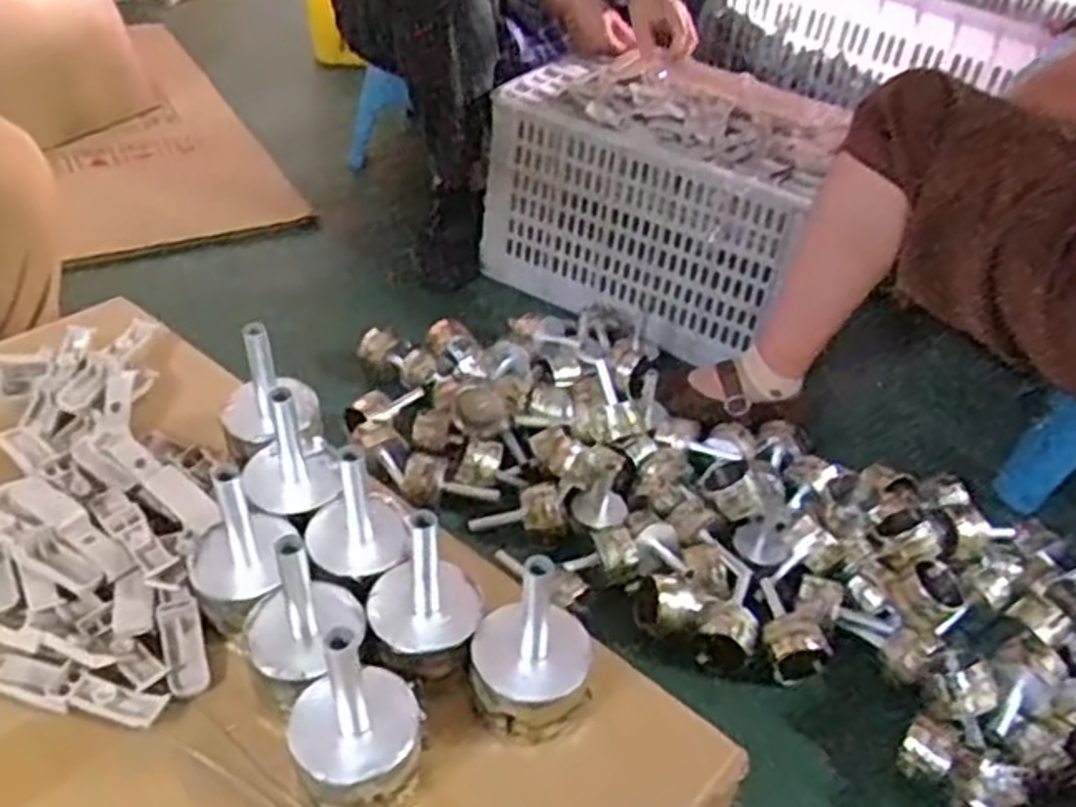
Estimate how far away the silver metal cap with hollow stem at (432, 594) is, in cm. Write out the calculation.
Edges: (437, 517), (373, 636)
Real span ≈ 7.1 cm
Apparent span = √((437 - 373)² + (636 - 517)²) = 135 px
Focal length ≈ 970 px
Distance from the camera = focal length × real span / apparent span = 970 × 7.1 / 135 = 51.0 cm
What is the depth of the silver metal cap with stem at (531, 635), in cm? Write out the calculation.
Edges: (539, 554), (539, 740)
Real span ≈ 9.5 cm
Apparent span = 740 - 554 = 186 px
Distance from the camera = focal length × real span / apparent span = 970 × 9.5 / 186 = 49.5 cm
